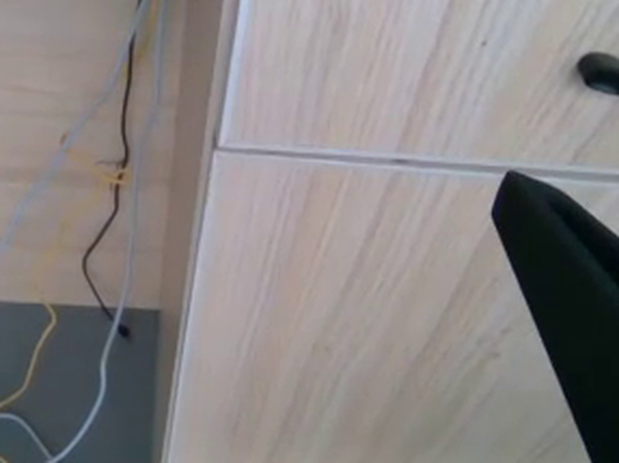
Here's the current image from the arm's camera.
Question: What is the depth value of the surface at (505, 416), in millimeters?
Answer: 599 millimeters

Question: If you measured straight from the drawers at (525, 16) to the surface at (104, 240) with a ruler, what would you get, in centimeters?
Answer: 89.1 centimeters

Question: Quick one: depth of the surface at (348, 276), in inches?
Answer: 18.1 inches

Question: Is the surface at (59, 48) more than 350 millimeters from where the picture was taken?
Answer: Yes

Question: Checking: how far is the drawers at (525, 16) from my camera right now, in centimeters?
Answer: 33.6 centimeters

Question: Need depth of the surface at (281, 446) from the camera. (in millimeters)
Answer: 621 millimeters

